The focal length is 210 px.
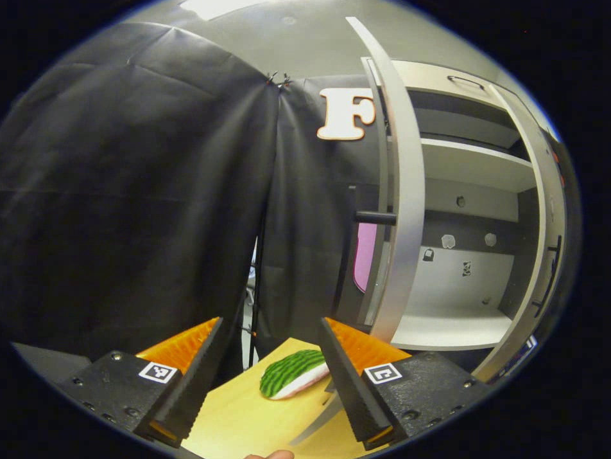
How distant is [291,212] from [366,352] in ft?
1.91

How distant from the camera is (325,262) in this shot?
0.62 metres

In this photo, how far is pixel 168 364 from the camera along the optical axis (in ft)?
0.20

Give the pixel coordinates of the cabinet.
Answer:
[461, 256]

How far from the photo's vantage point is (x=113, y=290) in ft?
0.85

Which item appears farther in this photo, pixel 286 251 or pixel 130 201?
pixel 286 251

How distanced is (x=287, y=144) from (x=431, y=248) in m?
0.59

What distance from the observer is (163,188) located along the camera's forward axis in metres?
0.35

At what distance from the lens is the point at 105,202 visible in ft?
0.79

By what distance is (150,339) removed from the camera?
1.072ft

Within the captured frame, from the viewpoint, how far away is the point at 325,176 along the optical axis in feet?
2.00

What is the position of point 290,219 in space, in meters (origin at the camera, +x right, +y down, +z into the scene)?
(-0.048, -0.036, 0.655)

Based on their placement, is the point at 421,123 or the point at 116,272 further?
the point at 421,123

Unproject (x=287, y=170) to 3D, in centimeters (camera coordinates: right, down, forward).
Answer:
(-5.5, -21.6, 63.9)

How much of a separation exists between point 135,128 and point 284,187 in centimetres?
47.7

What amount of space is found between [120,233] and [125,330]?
0.846ft

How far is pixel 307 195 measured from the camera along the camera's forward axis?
633 mm
